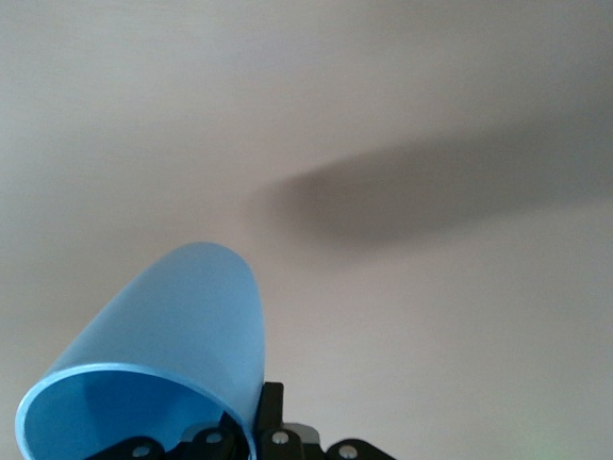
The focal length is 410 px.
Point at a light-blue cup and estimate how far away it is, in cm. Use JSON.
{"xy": [169, 357], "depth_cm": 11.8}
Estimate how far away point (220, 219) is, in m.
0.311
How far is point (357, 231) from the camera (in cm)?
30.2
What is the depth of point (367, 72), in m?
0.238
